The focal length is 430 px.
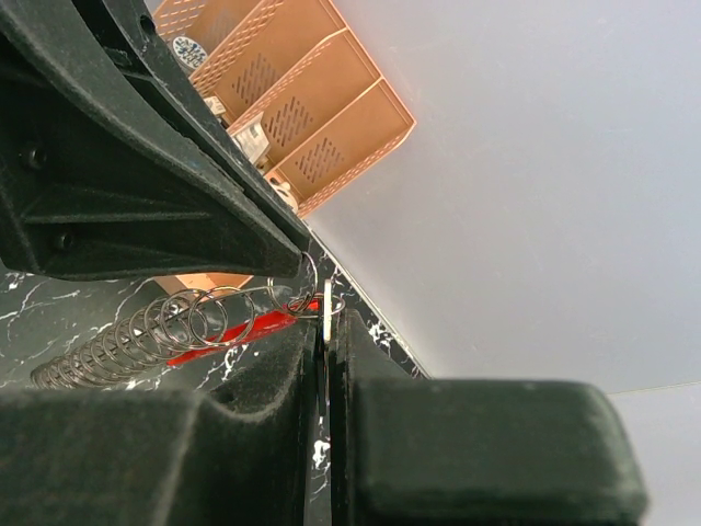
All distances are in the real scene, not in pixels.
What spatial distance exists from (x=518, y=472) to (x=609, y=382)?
865 millimetres

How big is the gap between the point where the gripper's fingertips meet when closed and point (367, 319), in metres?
0.68

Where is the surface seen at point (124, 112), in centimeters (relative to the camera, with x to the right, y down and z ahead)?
(-5.5, -3.7, 10.3)

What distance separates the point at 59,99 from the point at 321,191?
2.078 feet

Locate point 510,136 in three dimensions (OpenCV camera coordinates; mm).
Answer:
(229, -187, 615)

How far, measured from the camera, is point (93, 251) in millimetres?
136

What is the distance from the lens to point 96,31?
0.351 ft

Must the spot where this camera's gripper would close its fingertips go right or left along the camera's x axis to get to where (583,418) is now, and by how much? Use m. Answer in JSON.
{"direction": "right", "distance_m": 0.026}

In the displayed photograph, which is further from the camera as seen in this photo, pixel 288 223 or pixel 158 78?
pixel 288 223

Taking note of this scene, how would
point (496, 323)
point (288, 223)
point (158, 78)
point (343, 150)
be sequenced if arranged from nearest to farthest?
1. point (158, 78)
2. point (288, 223)
3. point (343, 150)
4. point (496, 323)

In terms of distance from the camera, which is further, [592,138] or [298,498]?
[592,138]

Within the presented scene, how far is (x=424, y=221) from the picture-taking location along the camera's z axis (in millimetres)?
737

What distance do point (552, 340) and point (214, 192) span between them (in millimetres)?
760

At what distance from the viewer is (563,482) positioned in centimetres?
3.0

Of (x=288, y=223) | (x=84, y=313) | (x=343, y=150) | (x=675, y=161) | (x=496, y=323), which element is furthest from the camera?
(x=496, y=323)

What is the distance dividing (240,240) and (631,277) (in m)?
0.68

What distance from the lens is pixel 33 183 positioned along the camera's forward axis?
0.12 meters

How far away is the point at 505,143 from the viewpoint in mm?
622

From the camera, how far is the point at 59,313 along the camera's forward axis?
0.46m

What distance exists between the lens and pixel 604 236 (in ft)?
2.08

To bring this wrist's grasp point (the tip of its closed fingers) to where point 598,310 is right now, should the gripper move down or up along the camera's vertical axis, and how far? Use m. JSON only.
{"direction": "down", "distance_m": 0.054}

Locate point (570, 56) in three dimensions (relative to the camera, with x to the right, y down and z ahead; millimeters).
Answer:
(278, -267, 541)

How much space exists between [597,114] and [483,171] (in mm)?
164

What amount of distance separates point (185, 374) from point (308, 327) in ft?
1.55

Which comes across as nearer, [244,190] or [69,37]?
[69,37]

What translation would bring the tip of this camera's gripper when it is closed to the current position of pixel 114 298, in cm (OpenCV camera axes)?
(-27.2, 2.0, 35.6)

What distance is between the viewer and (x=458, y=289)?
0.78m
